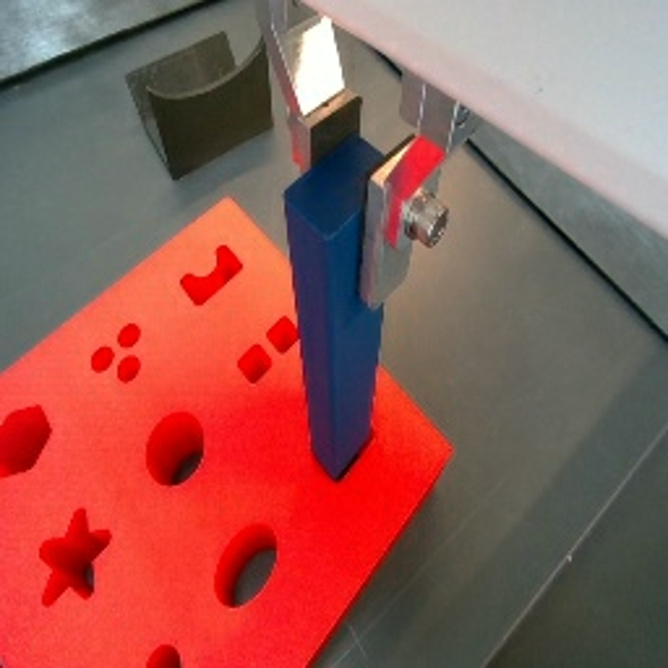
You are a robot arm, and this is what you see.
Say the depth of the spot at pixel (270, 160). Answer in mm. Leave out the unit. 430
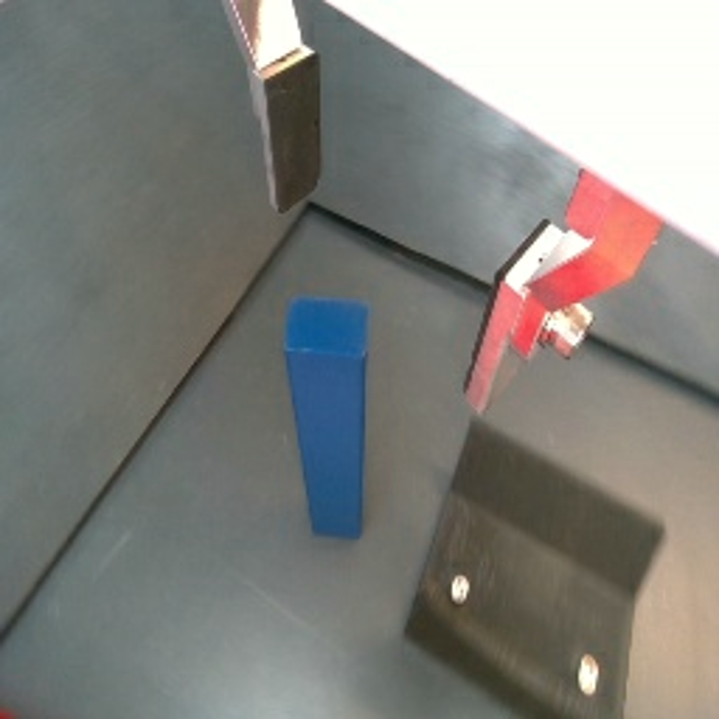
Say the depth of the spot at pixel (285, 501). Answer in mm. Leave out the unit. 302
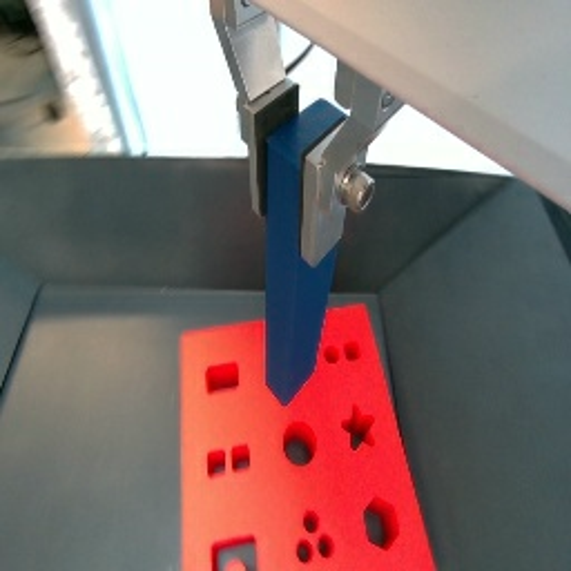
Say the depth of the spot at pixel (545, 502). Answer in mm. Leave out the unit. 299
